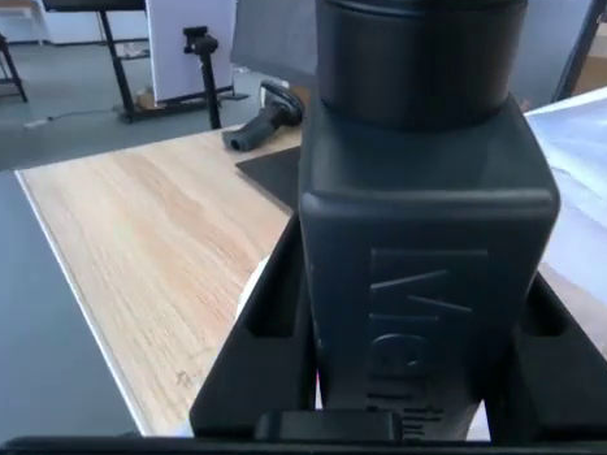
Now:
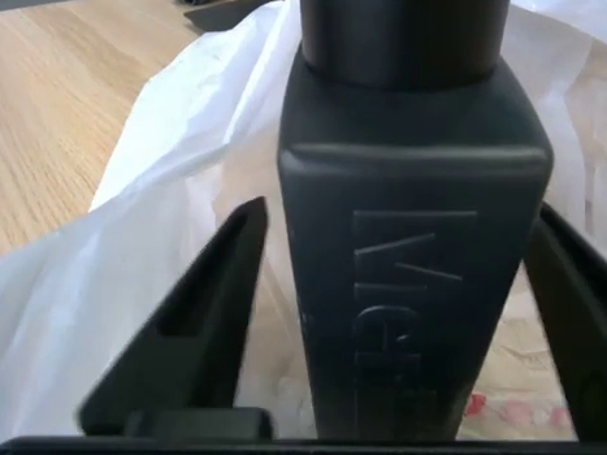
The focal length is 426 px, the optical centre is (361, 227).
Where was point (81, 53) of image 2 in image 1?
[159, 198]
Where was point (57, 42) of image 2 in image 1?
[139, 186]
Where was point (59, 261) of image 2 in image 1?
[173, 377]
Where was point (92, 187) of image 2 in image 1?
[186, 321]
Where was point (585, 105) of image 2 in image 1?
hidden
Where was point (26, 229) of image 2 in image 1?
[145, 351]
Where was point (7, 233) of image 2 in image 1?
[132, 353]
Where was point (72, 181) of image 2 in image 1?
[170, 312]
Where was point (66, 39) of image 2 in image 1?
[146, 184]
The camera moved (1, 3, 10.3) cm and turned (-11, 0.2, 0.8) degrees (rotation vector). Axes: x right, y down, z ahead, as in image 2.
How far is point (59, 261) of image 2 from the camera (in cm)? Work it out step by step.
Same point in image 1: (173, 377)
Lens distortion: small
Without the rotation = (173, 377) rotated by (11, -0.2, -0.8) degrees = (182, 292)
Disparity in x = 182 - 59 = 123 px
Pixels from centre = 182 - 361 = -179 px
Depth = (focal length * move right - pixels from centre * move ahead) / disparity = (426 * 1 - (-179) * 10.3) / 123 = (426 - (-1843.7)) / 123 = 2269.7 / 123 = 18.5 cm
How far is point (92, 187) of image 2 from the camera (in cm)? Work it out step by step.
Same point in image 1: (186, 321)
Lens distortion: small
Without the rotation = (186, 321) rotated by (11, -0.2, -0.8) degrees = (189, 240)
Disparity in x = 189 - 92 = 97 px
Pixels from centre = 189 - 361 = -172 px
Depth = (focal length * move right - pixels from centre * move ahead) / disparity = (426 * 1 - (-172) * 10.3) / 97 = (426 - (-1771.6)) / 97 = 2197.6 / 97 = 22.7 cm
